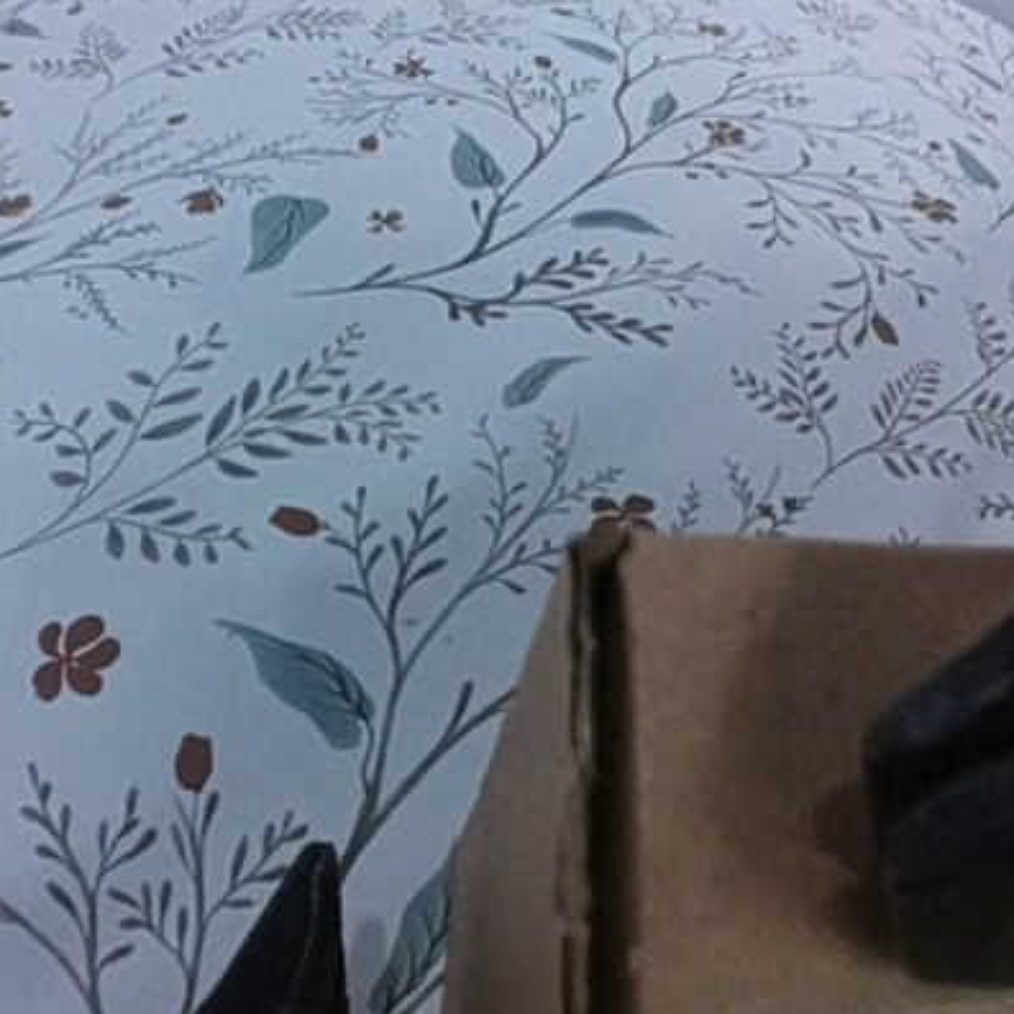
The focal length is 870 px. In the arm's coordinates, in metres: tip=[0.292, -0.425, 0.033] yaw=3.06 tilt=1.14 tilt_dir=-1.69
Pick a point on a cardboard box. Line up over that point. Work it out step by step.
Cardboard box: at (667, 900)
Where the gripper would land: (443, 884)
Gap right in the image ≈ 0.006 m
Gap up in the image ≈ -0.013 m
Image right, in the arm's axes = (cos(yaw), sin(yaw)) = (cos(3.06), sin(3.06)) = (-0.997, 0.082)
Image up, in the arm's axes = (-sin(yaw), cos(yaw)) = (-0.082, -0.997)
Move = gap right × image right + gap up × image up = 0.006 × (-0.997, 0.082) + (-0.013) × (-0.082, -0.997) = (-0.005, 0.013) m
Target = tip + move = (0.292, -0.425) + (-0.005, 0.013) = (0.287, -0.412) m
Distance to move = √((-0.005)² + 0.013²) = 0.014 m
Lined up already (within 0.02 m)? 0.014 < 0.02, so yes
